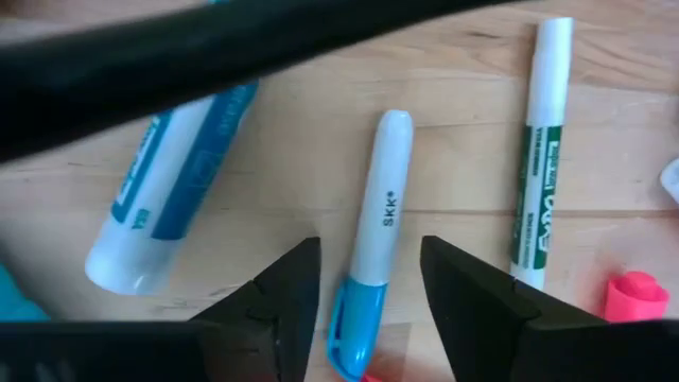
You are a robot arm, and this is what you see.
[request] What is the longest measurement of the blue label (inches)?
[reply] 1.4 in
[request] Not the pixel distance, the real one: how far is the blue cap @ (362, 319) from the green-labelled marker @ (541, 149) (inches)?
[reply] 2.6 in
